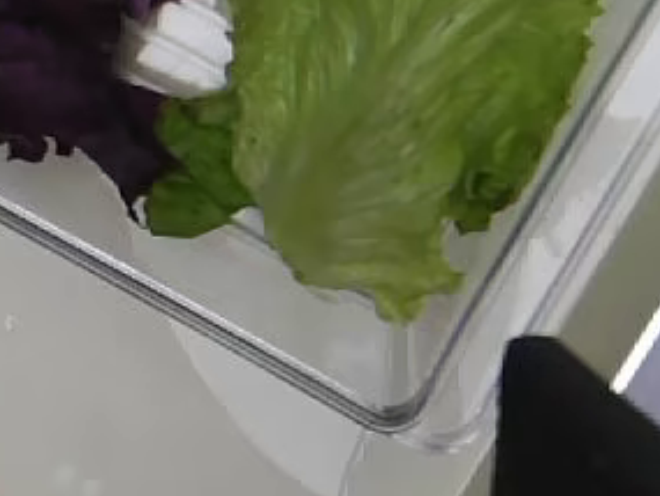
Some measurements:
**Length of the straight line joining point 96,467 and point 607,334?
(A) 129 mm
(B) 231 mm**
A

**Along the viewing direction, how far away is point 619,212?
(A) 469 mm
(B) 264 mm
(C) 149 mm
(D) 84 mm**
B

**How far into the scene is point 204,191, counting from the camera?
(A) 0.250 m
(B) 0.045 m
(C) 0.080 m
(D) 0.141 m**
A

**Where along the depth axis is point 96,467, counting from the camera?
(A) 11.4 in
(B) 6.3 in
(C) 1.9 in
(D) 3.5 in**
A

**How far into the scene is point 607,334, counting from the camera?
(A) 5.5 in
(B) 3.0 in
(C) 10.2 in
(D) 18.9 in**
C

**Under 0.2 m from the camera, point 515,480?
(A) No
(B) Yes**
B

